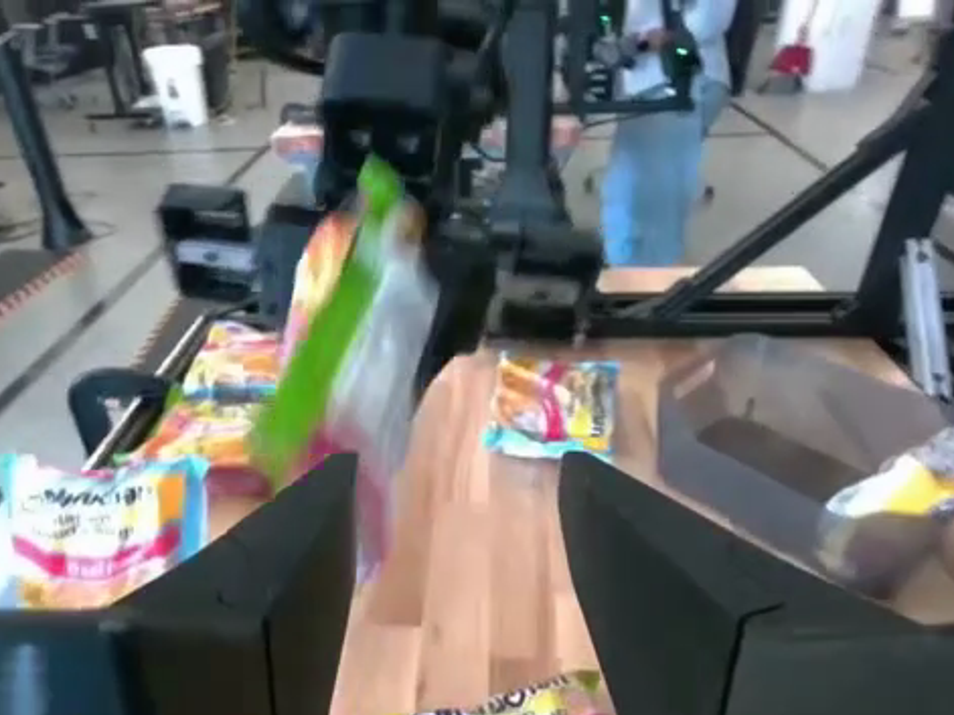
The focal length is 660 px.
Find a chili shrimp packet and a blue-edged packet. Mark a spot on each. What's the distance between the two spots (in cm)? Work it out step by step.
Chili shrimp packet: pixel (555, 395), depth ≈ 57.9 cm
Blue-edged packet: pixel (106, 525), depth ≈ 40.9 cm
Difference across the image ≈ 32.8 cm
Depth difference = 57.9 − 40.9 = 17.0 cm
Total distance = √(difference across the image² + depth difference²) = √(32.8² + 17.0²) = 36.9 cm
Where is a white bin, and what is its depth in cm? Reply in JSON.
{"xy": [173, 61], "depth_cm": 518.9}
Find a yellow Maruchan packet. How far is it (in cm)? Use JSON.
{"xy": [888, 515], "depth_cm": 39.0}
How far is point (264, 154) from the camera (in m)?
4.566
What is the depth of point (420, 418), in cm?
62.2
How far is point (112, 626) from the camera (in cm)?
3.4
